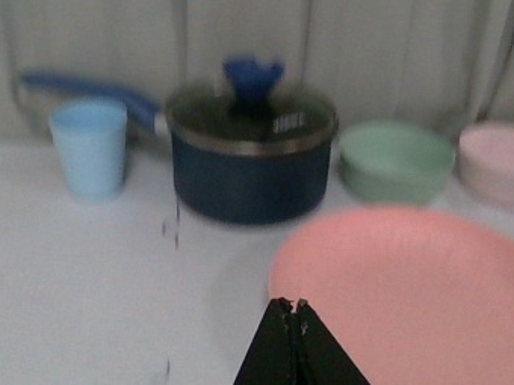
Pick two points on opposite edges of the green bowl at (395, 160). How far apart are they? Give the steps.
True size ≈ 11.6 cm
Edge pixels: (340, 162), (452, 162)
Apparent size = 452 - 340 = 112 px
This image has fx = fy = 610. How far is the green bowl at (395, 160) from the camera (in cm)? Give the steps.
Distance from the camera = focal length * true size / apparent size = 610 * 11.6 / 112 = 63.2 cm
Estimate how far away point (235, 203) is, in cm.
56.1
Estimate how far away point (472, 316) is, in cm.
46.4
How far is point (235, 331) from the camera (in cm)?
46.1
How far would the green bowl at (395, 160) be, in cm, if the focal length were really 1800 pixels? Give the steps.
Distance from the camera = focal length * true size / apparent size = 1800 * 11.6 / 112 = 186.4 cm
